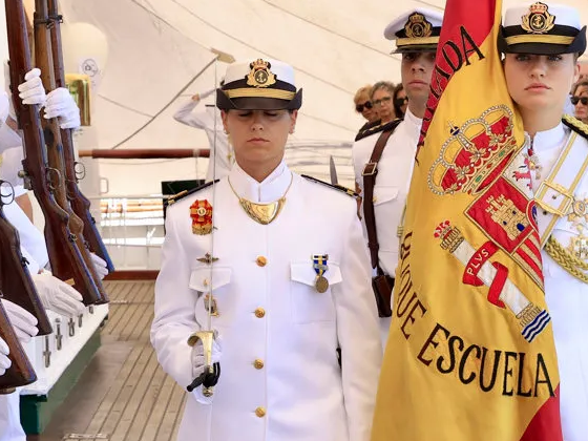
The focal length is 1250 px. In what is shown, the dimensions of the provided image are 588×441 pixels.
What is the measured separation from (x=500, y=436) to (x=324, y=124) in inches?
245

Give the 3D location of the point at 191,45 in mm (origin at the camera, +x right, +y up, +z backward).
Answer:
(-719, 1231, -8783)

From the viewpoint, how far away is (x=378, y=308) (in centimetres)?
324

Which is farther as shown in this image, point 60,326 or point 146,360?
point 146,360

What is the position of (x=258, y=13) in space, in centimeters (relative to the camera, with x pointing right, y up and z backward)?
(-22, 129, -782)

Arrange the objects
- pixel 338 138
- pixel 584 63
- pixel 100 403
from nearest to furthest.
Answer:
pixel 584 63, pixel 100 403, pixel 338 138

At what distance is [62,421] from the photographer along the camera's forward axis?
5545 millimetres

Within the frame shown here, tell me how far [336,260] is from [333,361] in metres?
0.21

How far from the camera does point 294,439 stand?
2.49 m

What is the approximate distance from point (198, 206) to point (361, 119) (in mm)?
5933

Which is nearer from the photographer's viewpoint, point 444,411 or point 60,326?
point 444,411

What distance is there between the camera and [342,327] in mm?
2544

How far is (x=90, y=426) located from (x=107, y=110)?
5696mm

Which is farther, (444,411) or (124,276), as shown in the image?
(124,276)

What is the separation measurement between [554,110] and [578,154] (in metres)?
0.10

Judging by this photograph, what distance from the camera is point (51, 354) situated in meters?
5.56

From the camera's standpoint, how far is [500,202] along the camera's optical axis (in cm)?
240

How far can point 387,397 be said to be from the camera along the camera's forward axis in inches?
93.9

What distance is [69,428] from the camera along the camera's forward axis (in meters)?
5.42

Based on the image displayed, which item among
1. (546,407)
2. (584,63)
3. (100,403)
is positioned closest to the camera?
(546,407)

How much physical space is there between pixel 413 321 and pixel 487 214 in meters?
0.24

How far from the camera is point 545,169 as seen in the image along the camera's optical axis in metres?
2.53

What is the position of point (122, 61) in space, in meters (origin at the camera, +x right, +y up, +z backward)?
(-1.39, 1.30, -10.10)
